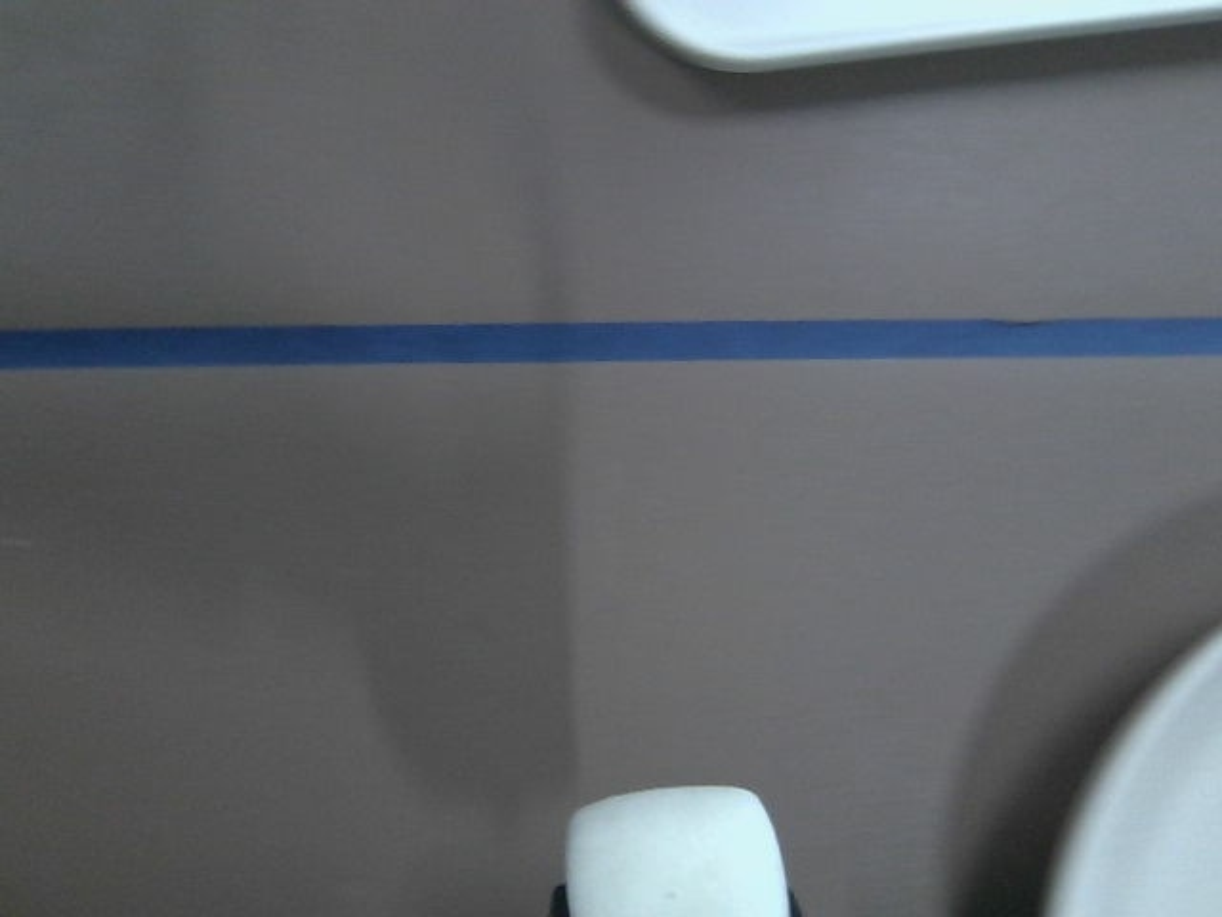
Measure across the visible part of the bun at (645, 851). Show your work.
Real span ≈ 3.3 cm
Opposite edges: (566, 851), (779, 851)
Apparent span = 779 − 566 = 213 px
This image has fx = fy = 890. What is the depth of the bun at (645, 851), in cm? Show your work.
Distance from the camera = focal length × real span ÷ apparent span = 890 × 3.3 ÷ 213 = 13.8 cm
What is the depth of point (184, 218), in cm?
22.1
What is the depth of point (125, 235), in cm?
22.0
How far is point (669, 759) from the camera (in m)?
0.22
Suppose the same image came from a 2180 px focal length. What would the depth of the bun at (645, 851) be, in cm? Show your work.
Distance from the camera = focal length × real span ÷ apparent span = 2180 × 3.3 ÷ 213 = 33.8 cm
